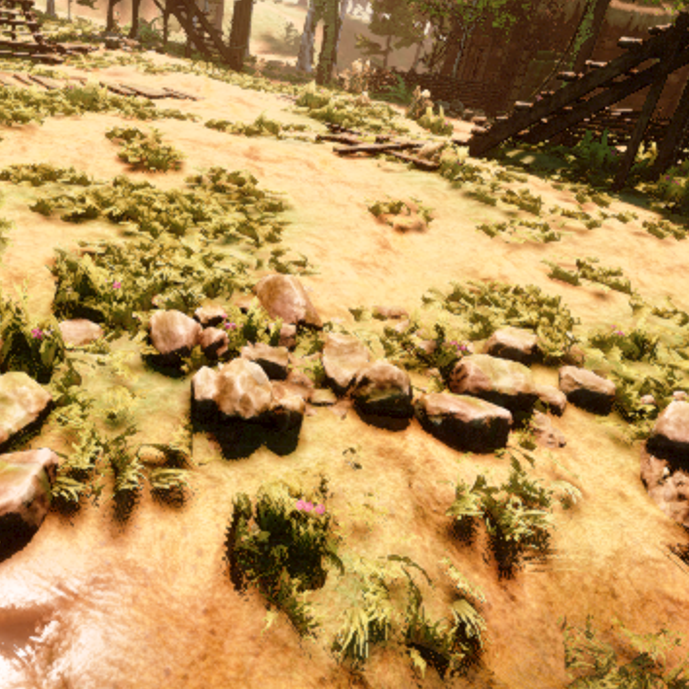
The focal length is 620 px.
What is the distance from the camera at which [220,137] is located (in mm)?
8704

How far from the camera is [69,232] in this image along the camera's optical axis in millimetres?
5208

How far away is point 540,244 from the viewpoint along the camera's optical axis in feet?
23.5

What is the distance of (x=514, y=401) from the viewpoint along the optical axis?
182 inches

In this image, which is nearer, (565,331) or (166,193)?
(565,331)

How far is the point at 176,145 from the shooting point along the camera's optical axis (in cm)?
789

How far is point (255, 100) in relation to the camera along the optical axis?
13.0 m

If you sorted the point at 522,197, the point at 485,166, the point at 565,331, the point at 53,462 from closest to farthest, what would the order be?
1. the point at 53,462
2. the point at 565,331
3. the point at 522,197
4. the point at 485,166

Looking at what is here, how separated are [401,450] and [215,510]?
1.25 meters

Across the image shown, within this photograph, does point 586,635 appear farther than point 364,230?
No

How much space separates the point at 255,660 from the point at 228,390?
1.47m

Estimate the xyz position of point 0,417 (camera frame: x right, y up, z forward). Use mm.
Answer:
(-1824, -386, 3067)

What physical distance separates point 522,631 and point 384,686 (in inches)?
36.8

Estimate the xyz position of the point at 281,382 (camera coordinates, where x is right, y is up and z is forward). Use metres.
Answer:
(-0.43, -0.25, 4.03)

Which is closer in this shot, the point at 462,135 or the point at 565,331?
the point at 565,331

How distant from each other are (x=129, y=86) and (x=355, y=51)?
136ft

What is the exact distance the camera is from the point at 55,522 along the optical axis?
297 cm

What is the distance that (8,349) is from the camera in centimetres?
337

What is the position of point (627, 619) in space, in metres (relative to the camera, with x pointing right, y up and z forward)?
(1.55, -1.55, 3.78)

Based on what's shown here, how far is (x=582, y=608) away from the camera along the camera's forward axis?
3.75 metres

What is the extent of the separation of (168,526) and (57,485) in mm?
615

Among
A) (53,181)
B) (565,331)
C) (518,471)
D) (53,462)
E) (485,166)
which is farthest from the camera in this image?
(485,166)

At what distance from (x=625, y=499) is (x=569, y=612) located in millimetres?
1011
